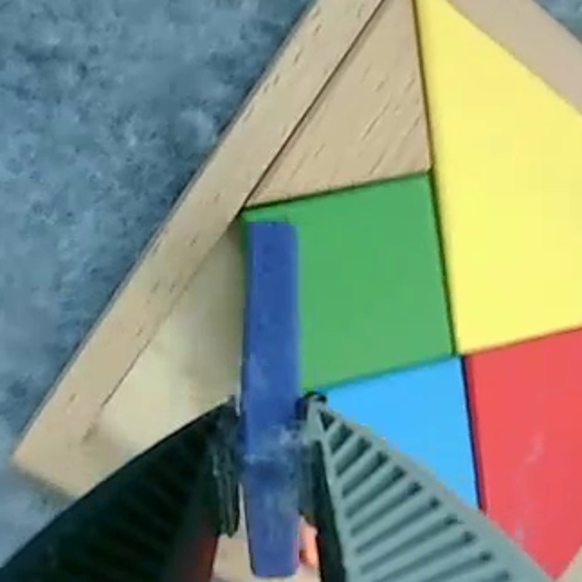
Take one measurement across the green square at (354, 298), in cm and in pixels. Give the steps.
Physical size ≈ 3.5 cm
Edges: (332, 192), (371, 375)
Size in pixels = √((371 − 332)² + (375 − 192)²) = 187 px
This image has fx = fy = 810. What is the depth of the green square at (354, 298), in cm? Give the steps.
Distance from the camera = focal length × physical size / size in pixels = 810 × 3.5 / 187 = 15.2 cm
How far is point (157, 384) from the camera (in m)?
0.153
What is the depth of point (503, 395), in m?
0.161
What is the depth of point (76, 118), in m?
0.144
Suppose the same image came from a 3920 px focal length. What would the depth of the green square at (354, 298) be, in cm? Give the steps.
Distance from the camera = focal length × physical size / size in pixels = 3920 × 3.5 / 187 = 73.4 cm
